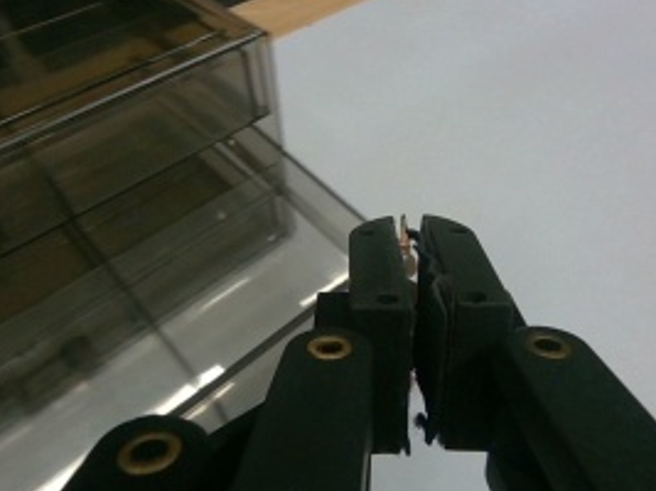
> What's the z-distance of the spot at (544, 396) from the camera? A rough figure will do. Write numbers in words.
six centimetres
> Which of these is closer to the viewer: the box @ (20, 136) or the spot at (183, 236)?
the box @ (20, 136)
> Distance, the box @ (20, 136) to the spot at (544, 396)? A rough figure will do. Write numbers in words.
fifteen centimetres
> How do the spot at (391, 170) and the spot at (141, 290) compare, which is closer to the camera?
the spot at (141, 290)
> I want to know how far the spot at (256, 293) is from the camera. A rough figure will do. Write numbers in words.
twenty-four centimetres
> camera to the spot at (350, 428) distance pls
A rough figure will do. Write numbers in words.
six centimetres
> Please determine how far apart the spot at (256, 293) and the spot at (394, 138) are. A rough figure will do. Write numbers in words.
twelve centimetres
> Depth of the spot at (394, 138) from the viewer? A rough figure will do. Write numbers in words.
thirty centimetres
